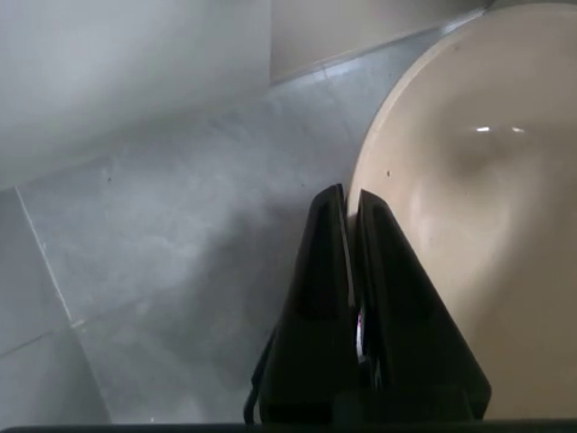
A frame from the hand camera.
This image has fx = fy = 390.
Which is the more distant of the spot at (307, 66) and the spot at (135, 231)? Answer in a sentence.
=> Comparing the spot at (307, 66) with the spot at (135, 231), the object at greater depth is the spot at (135, 231).
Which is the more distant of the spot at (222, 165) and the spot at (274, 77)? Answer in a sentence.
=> Comparing the spot at (222, 165) with the spot at (274, 77), the object at greater depth is the spot at (222, 165).
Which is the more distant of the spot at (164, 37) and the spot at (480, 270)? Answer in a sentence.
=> Comparing the spot at (164, 37) with the spot at (480, 270), the object at greater depth is the spot at (164, 37).
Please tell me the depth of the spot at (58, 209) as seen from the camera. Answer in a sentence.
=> The distance between the lens and the spot at (58, 209) is 66.2 centimetres.
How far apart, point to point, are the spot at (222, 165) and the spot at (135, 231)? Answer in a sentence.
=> Between the spot at (222, 165) and the spot at (135, 231), the distance is 18.2 centimetres.
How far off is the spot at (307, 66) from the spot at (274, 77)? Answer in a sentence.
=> distance from the spot at (274, 77) to the spot at (307, 66) is roughly 5.0 centimetres
